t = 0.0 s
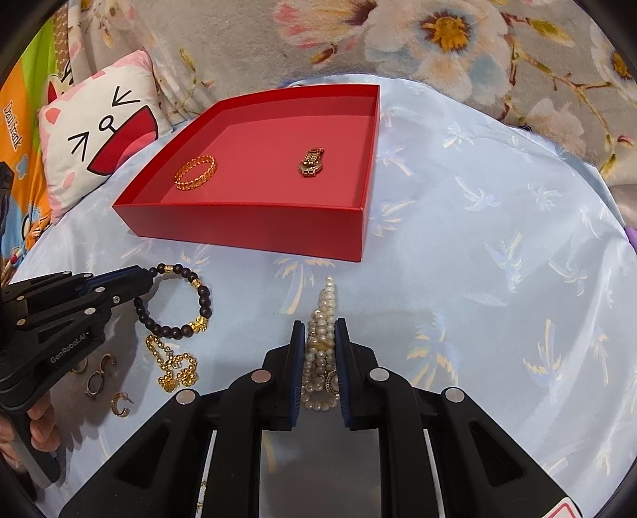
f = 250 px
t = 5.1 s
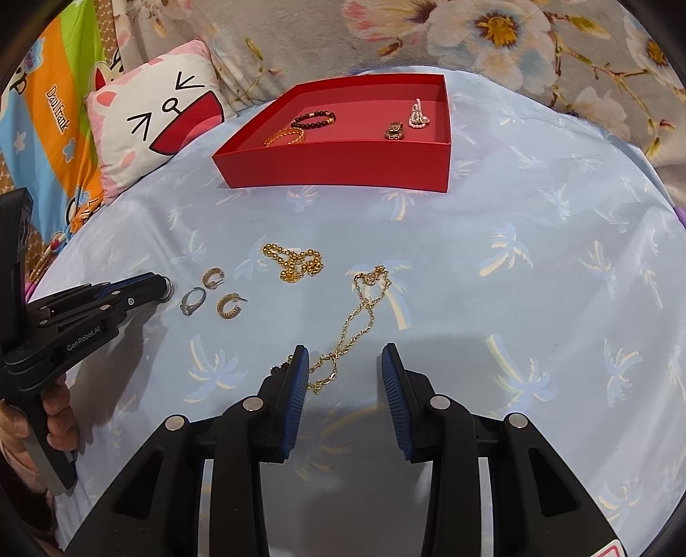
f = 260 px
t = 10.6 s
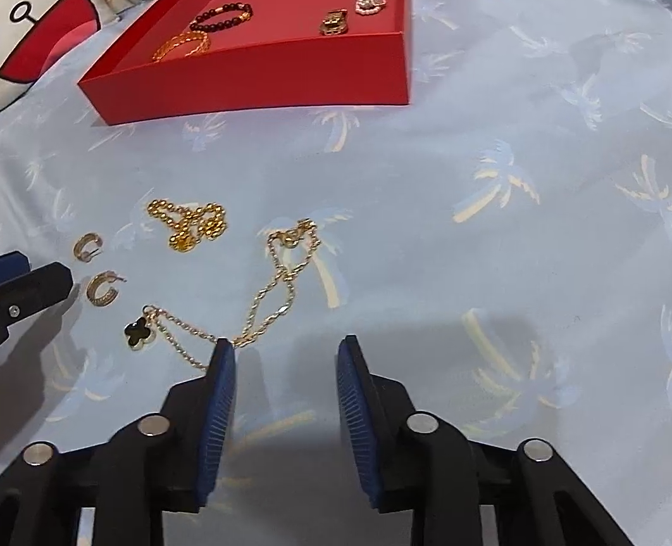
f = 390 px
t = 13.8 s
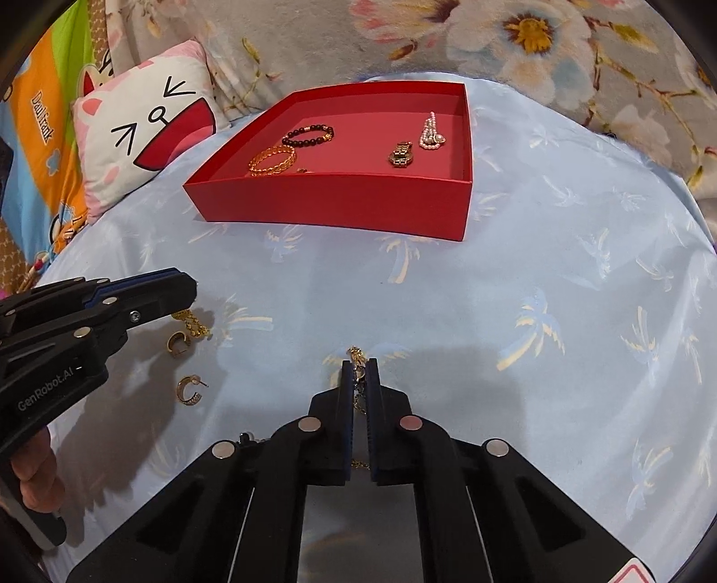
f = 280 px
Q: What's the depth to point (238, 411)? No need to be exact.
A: roughly 122 mm
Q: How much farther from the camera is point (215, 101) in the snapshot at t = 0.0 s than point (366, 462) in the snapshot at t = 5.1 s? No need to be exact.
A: 308 mm
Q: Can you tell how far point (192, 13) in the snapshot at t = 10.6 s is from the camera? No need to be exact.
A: roughly 344 mm
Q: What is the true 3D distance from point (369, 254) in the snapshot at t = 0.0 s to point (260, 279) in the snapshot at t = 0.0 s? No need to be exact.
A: roughly 77 mm
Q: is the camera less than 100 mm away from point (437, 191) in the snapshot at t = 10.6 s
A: no
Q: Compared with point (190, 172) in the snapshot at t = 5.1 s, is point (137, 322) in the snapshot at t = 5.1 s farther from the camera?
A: no
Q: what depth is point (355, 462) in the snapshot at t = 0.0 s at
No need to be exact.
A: roughly 89 mm
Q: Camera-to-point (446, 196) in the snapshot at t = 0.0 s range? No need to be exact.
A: roughly 194 mm
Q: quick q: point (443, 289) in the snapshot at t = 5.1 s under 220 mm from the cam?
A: yes
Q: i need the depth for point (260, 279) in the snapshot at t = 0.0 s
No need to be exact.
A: roughly 163 mm
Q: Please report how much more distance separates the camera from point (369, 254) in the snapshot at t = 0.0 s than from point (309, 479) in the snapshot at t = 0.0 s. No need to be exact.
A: roughly 83 mm
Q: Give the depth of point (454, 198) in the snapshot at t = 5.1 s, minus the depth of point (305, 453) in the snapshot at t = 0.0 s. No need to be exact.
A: 108 mm
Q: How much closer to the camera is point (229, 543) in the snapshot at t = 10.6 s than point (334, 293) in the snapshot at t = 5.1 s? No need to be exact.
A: 62 mm
